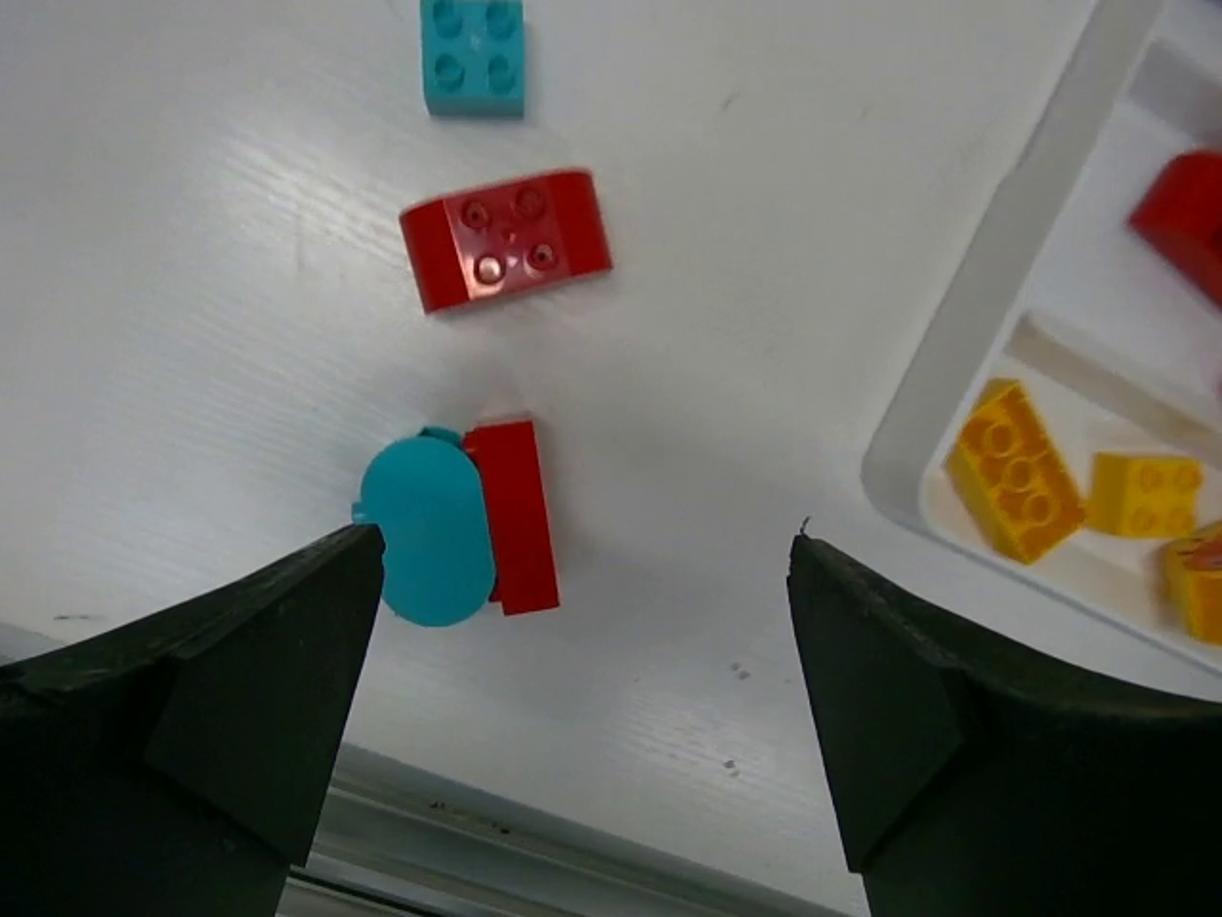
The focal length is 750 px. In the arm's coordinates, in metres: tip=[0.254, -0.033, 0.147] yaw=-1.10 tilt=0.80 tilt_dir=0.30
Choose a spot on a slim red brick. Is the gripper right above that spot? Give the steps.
Slim red brick: pixel (512, 516)
Where the gripper would land: (544, 487)
Offset right in the image ≈ -0.011 m
Offset up in the image ≈ -0.010 m
Image right, in the arm's axes = (cos(yaw), sin(yaw)) = (cos(-1.10), sin(-1.10)) = (0.454, -0.891)
Image up, in the arm's axes = (-sin(yaw), cos(yaw)) = (0.891, 0.454)
Move = offset right · image right + offset up · image up = -0.011 · (0.454, -0.891) + (-0.010) · (0.891, 0.454) = (-0.014, 0.005) m
Goal = tip + move = (0.254, -0.033) + (-0.014, 0.005) = (0.240, -0.028) m
Length of the move = √((-0.014)² + 0.005²) = 0.015 m
Lined up (within 0.02 m)? 0.015 < 0.02, so yes
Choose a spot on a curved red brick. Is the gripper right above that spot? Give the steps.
Curved red brick: pixel (505, 239)
Where the gripper would land: (544, 487)
Offset right in the image ≈ -0.012 m
Offset up in the image ≈ 0.075 m
Image right, in the arm's axes = (cos(yaw), sin(yaw)) = (cos(-1.10), sin(-1.10)) = (0.454, -0.891)
Image up, in the arm's axes = (-sin(yaw), cos(yaw)) = (0.891, 0.454)
Move = offset right · image right + offset up · image up = -0.012 · (0.454, -0.891) + 0.075 · (0.891, 0.454) = (0.061, 0.045) m
Goal = tip + move = (0.254, -0.033) + (0.061, 0.045) = (0.315, 0.012) m
Length of the move = √(0.061² + 0.045²) = 0.076 m
Lined up (within 0.02 m)? 0.076 ≥ 0.02, so no
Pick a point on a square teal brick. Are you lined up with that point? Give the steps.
Square teal brick: pixel (474, 54)
Where the gripper would land: (544, 487)
Offset right in the image ≈ -0.021 m
Offset up in the image ≈ 0.134 m
Image right, in the arm's axes = (cos(yaw), sin(yaw)) = (cos(-1.10), sin(-1.10)) = (0.454, -0.891)
Image up, in the arm's axes = (-sin(yaw), cos(yaw)) = (0.891, 0.454)
Move = offset right · image right + offset up · image up = -0.021 · (0.454, -0.891) + 0.134 · (0.891, 0.454) = (0.110, 0.080) m
Goal = tip + move = (0.254, -0.033) + (0.110, 0.080) = (0.364, 0.047) m
Length of the move = √(0.110² + 0.080²) = 0.136 m
Lined up (within 0.02 m)? 0.136 ≥ 0.02, so no
